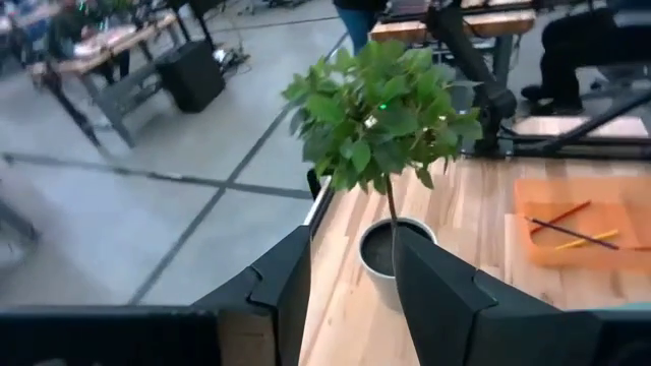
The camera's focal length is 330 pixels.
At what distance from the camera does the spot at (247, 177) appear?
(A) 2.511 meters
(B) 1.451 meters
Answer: (A)
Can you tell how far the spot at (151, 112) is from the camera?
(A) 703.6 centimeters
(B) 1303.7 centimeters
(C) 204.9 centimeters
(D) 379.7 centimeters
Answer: (D)
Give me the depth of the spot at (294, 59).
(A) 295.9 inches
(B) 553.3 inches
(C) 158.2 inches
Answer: (C)
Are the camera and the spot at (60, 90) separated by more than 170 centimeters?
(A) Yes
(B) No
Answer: (A)
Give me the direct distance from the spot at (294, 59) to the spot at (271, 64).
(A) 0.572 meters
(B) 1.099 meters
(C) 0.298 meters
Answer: (C)
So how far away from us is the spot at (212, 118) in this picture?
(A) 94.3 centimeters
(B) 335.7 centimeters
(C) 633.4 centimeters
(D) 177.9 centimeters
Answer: (B)
